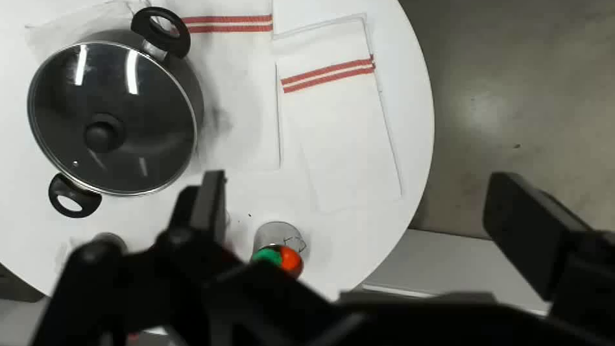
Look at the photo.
If the lid at (133,99) had to go to where the pot at (189,84) is, what would the move be in the camera's left/right, up/down and forward/back directions? Answer in inches. A rough figure will do. Positive means left and up and forward. Answer in JSON.

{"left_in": -3, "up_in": 1, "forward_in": 1}

With the gripper fingers opening to 4 in, is the lid too wide to fit between them? Answer in JSON.

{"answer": true}

